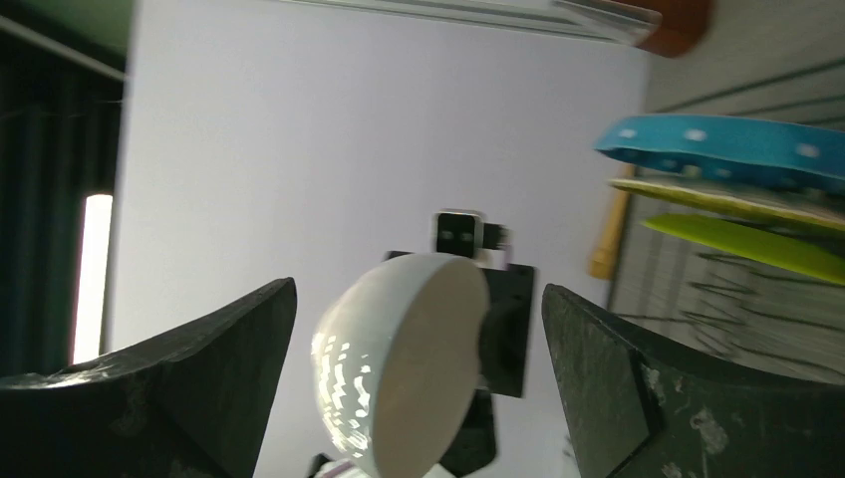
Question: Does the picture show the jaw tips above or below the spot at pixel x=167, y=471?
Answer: above

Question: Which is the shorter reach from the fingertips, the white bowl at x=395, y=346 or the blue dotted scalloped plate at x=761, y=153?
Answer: white bowl

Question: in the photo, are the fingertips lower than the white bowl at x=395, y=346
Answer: no

